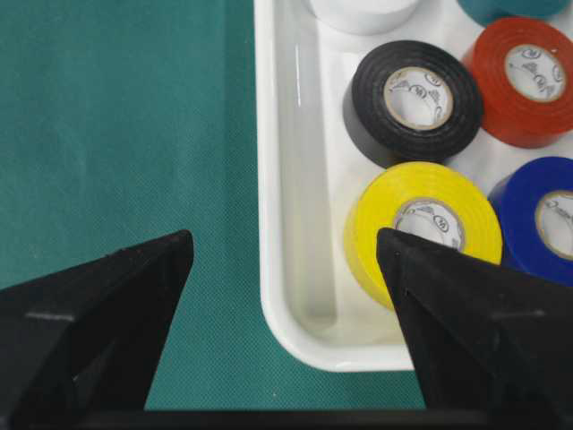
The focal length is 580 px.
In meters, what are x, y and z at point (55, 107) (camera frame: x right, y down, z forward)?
(-0.112, -0.058, 0.287)

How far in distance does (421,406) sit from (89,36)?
0.812 ft

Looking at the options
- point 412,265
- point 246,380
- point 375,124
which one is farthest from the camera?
point 375,124

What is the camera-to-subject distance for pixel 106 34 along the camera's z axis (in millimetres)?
304

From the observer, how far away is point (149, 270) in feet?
0.404

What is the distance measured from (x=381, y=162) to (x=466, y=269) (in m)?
0.192

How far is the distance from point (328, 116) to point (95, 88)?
0.394 feet

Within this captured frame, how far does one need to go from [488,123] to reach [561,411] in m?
0.262

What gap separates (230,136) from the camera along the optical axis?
0.297 m

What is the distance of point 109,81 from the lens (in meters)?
0.296

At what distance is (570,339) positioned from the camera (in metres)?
0.080

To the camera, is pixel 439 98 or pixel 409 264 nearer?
pixel 409 264

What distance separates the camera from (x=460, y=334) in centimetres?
10.0

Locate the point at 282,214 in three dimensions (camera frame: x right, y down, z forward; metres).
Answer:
(0.000, -0.004, 0.243)

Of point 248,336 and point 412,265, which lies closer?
point 412,265

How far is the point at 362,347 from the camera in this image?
233mm

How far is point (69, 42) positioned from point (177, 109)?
0.217 feet

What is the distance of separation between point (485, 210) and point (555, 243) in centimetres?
4.4

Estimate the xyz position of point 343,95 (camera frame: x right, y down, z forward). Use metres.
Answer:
(0.033, -0.070, 0.315)

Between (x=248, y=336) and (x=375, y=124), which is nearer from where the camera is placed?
(x=248, y=336)

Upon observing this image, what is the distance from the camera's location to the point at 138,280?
0.117m

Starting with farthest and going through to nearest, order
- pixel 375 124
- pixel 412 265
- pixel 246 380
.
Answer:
1. pixel 375 124
2. pixel 246 380
3. pixel 412 265

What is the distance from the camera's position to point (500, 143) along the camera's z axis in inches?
12.64
